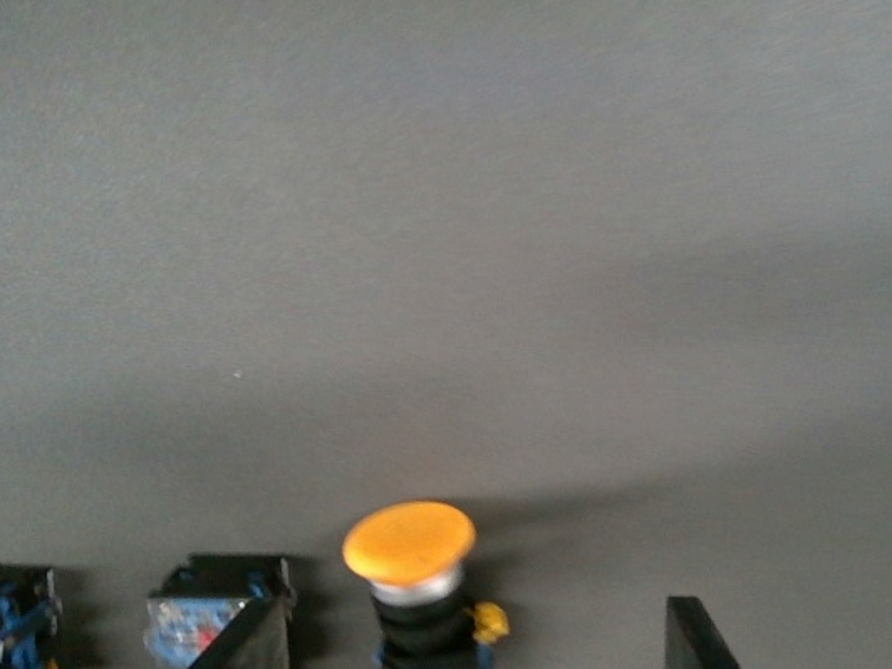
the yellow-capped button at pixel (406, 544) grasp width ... 3.9 cm.
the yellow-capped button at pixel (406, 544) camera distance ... 20.4 cm.
